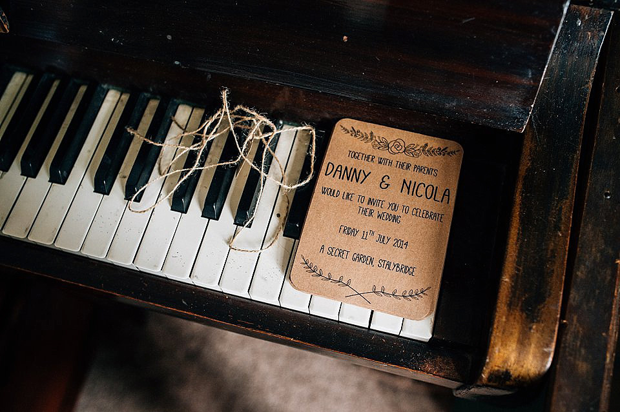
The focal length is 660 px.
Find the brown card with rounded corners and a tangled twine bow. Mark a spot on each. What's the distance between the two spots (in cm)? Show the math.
Brown card with rounded corners: pixel (379, 219), depth ≈ 53.2 cm
Tangled twine bow: pixel (223, 130), depth ≈ 57.8 cm
Gap in the image plane ≈ 15.2 cm
Depth gap = 57.8 − 53.2 = 4.6 cm
Total distance = √(gap in the image plane² + depth gap²) = √(15.2² + 4.6²) = 15.9 cm
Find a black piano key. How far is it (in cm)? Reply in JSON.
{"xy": [304, 191], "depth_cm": 55.7}
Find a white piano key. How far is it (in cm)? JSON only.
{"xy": [283, 244], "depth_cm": 54.3}
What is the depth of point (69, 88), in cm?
61.0
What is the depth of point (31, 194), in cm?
57.5
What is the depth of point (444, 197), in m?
0.534
